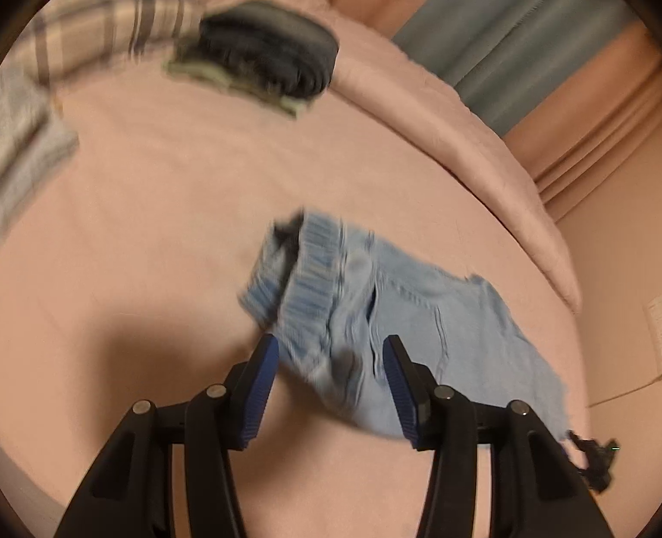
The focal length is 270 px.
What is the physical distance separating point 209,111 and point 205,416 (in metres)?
0.30

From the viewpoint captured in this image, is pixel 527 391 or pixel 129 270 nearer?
pixel 129 270

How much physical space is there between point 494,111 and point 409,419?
1.45 metres

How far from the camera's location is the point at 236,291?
0.16 m

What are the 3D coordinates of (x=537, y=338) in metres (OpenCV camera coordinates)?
(0.417, 0.139, 0.404)

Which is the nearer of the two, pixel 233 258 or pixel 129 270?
pixel 129 270

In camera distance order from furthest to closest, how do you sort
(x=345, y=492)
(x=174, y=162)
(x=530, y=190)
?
1. (x=530, y=190)
2. (x=174, y=162)
3. (x=345, y=492)

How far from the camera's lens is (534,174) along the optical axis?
113.8 centimetres

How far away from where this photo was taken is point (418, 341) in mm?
207

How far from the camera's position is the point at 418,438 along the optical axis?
62 millimetres

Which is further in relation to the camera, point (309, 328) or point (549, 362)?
point (549, 362)

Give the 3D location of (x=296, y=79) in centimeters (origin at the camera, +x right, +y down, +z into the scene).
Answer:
(-4.6, -24.9, 28.3)

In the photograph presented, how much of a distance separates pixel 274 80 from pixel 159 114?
15.3 cm

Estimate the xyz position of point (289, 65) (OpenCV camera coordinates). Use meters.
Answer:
(-0.054, -0.260, 0.264)

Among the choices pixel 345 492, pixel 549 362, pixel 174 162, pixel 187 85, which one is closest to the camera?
pixel 345 492

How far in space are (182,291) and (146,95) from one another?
251 mm

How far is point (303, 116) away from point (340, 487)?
0.40 m

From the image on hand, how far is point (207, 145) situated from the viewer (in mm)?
209

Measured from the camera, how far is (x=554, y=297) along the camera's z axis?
648 mm

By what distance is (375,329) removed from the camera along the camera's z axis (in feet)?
0.59

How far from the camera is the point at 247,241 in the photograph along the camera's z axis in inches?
7.15

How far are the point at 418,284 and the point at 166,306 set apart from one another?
0.20 metres

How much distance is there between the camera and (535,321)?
1.434ft
